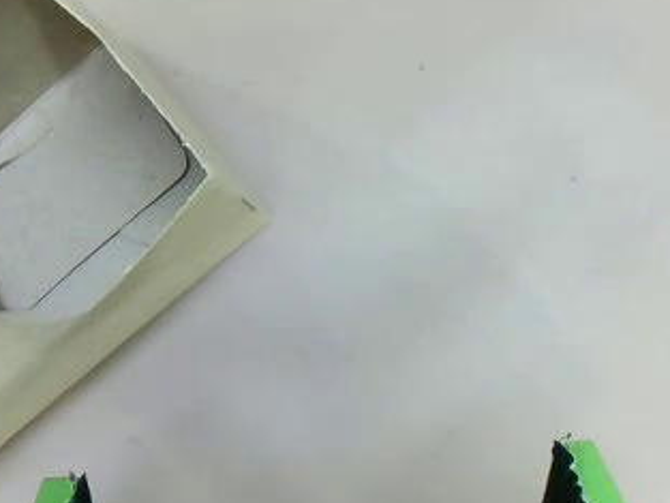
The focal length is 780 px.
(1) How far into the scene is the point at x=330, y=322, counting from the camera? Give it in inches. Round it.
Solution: 9 in
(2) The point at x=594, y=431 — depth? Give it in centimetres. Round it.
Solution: 23 cm
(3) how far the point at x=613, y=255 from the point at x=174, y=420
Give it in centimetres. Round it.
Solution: 15 cm
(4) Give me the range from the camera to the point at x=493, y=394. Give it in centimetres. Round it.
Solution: 23 cm
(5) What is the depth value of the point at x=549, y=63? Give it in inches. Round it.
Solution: 9 in
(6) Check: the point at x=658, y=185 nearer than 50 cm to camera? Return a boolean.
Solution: true
